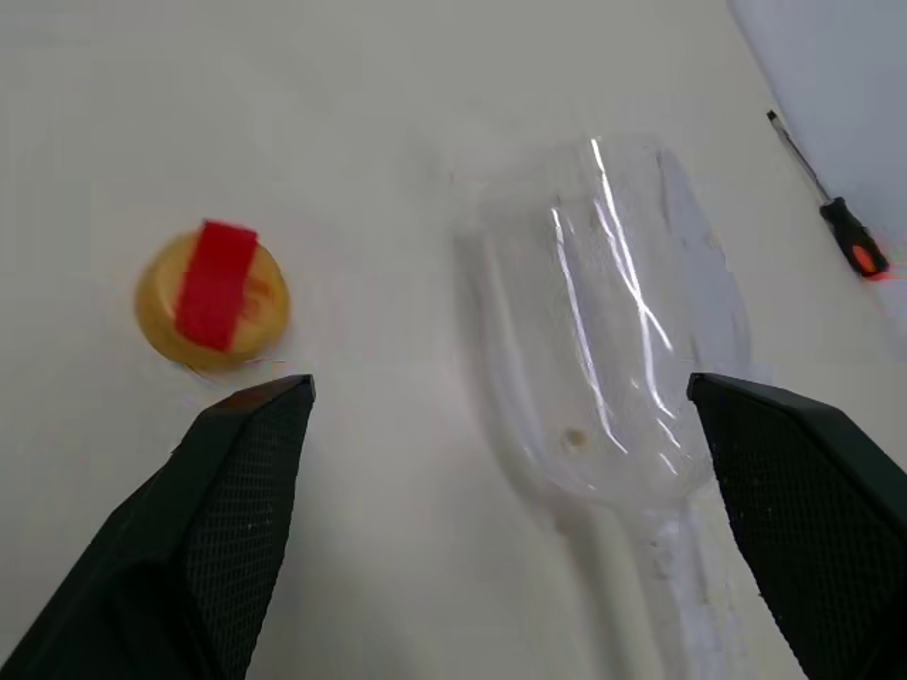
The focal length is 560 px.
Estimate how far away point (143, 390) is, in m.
0.11
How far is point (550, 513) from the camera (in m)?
0.17
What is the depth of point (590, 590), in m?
0.17
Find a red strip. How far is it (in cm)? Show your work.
Position in the image: (209, 305)
Edges: (184, 277), (243, 292)
Size in the image = sqrt((243 - 184)^2 + (292 - 277)^2) = 61 px
True size ≈ 1.2 cm
Depth = focal length * true size / size in the image = 560 * 1.2 / 61 = 11.0 cm
